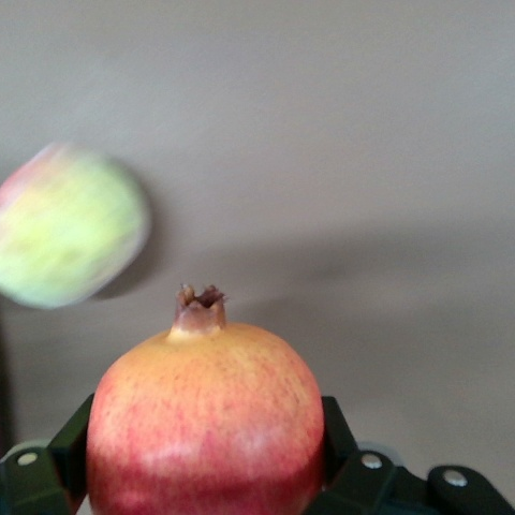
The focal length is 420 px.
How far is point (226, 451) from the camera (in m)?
0.101
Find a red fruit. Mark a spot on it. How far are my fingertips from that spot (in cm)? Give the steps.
Where the fingertips would meet: pixel (215, 410), depth ≈ 16.4 cm
Red fruit: pixel (205, 426), depth ≈ 10.3 cm
Ahead = object depth - fingertip depth = 10.3 - 16.4 = -6.1 cm
Right of the fingertips ≈ 0.1 cm
Down from the fingertips ≈ -1.8 cm
Total distance = √(ahead² + right² + down²) = √((-6.1)² + 0.1² + (-1.8)²) = 6.4 cm
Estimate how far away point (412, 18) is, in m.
0.230
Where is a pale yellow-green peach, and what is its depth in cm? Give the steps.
Location: (64, 224)
Edges: (8, 178), (110, 280)
Size in the image = √((110 - 8)² + (280 - 178)²) = 144 px
True size ≈ 6.3 cm
Distance = focal length · true size / size in the image = 420 · 6.3 / 144 = 18.4 cm
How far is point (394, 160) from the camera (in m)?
0.242
